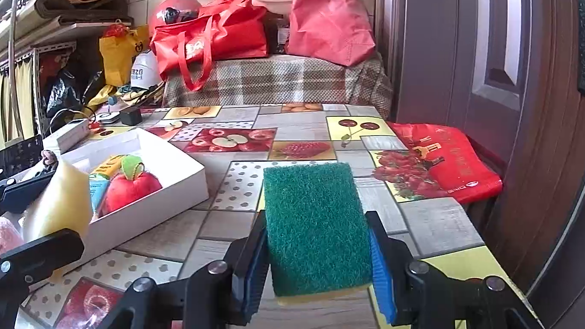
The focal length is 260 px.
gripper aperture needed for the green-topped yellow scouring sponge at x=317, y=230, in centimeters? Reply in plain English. The green-topped yellow scouring sponge at x=317, y=230 is roughly 4.0 cm across.
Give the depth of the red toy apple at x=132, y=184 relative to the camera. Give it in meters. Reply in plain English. From where the picture was taken, the red toy apple at x=132, y=184 is about 0.227 m away.
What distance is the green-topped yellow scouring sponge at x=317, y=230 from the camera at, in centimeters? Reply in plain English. The green-topped yellow scouring sponge at x=317, y=230 lies at roughly 10.1 cm from the camera.
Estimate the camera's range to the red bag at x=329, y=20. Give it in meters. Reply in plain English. The red bag at x=329, y=20 has a depth from the camera of 0.685 m.
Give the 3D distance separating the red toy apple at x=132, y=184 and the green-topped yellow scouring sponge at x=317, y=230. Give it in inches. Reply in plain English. A string stretched from the red toy apple at x=132, y=184 to the green-topped yellow scouring sponge at x=317, y=230 would measure 9.2 in.
